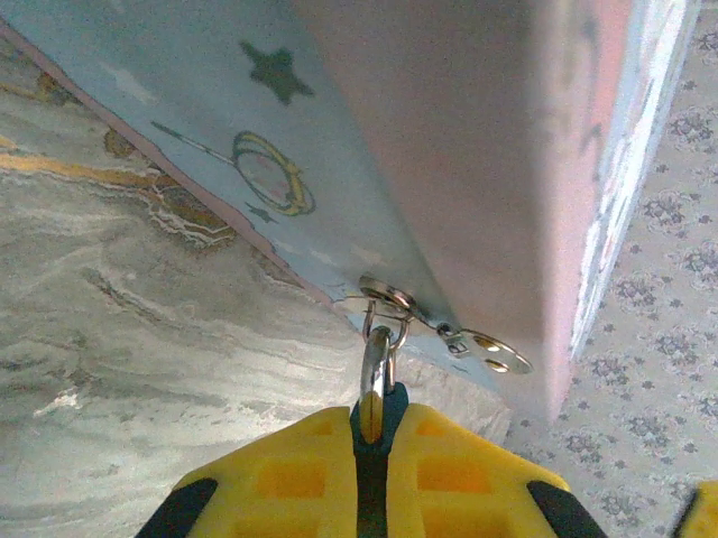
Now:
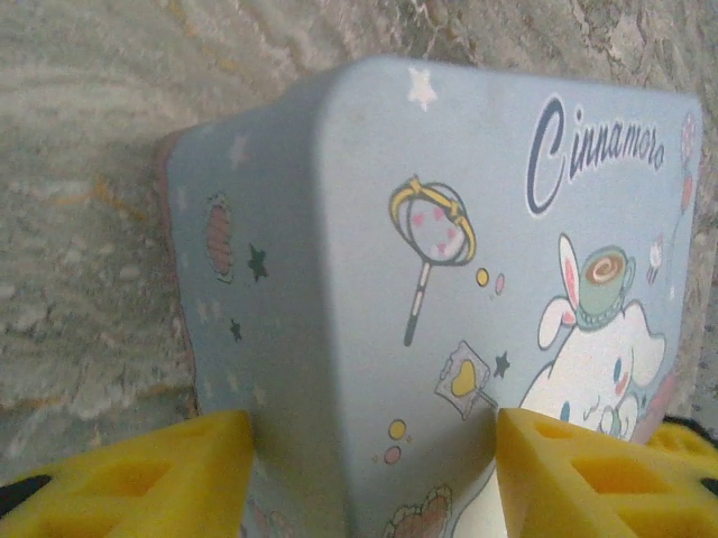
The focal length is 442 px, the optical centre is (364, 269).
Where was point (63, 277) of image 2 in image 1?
out of view
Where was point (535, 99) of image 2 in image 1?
moved
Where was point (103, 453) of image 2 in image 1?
on the gripper
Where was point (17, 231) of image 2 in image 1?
out of view
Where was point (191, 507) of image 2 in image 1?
on the gripper
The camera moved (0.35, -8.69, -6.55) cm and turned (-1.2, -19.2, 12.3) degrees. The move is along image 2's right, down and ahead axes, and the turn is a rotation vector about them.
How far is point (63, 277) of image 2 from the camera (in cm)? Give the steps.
In image 1: out of view, so can't triangulate
Depth by eye: about 10.1 cm
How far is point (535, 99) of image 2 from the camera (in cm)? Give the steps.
In image 1: it moved, so can't triangulate
Depth by eye: about 8.3 cm
